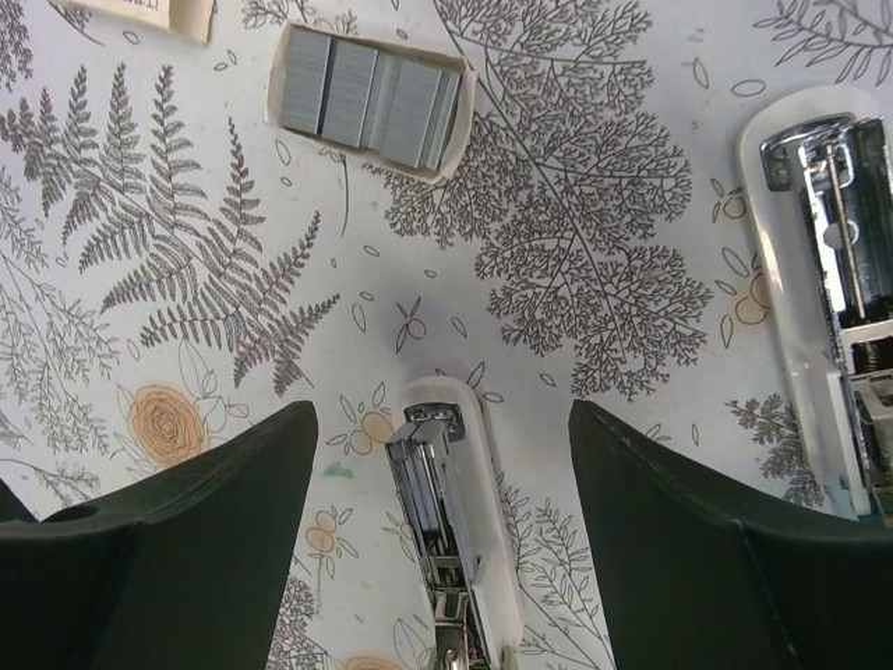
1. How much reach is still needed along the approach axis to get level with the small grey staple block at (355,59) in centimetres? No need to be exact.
8
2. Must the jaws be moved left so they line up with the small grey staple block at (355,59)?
yes
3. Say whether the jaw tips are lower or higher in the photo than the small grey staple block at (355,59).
lower
